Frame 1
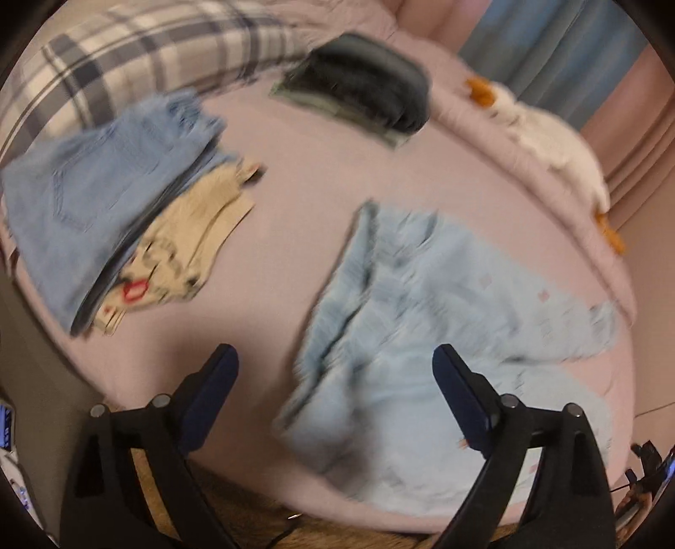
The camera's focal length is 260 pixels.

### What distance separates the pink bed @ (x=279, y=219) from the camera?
234 mm

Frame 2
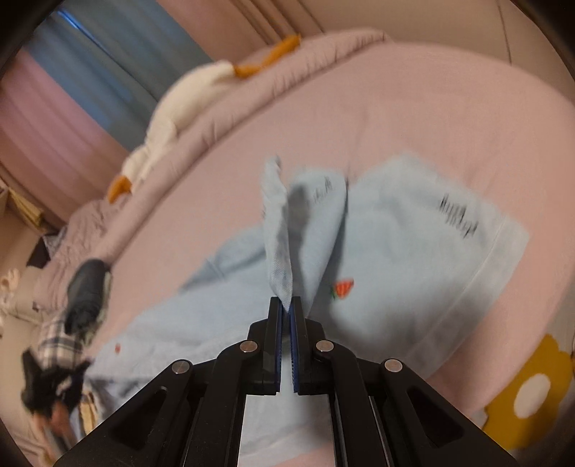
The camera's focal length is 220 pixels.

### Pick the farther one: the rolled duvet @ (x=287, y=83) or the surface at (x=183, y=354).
the rolled duvet @ (x=287, y=83)

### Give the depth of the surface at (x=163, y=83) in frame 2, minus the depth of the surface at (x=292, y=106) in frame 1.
514 mm

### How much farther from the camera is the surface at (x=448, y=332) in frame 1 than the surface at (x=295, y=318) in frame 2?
116 mm

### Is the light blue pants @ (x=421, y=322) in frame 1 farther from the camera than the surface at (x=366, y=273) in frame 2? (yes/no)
yes

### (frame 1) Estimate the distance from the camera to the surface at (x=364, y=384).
178 mm

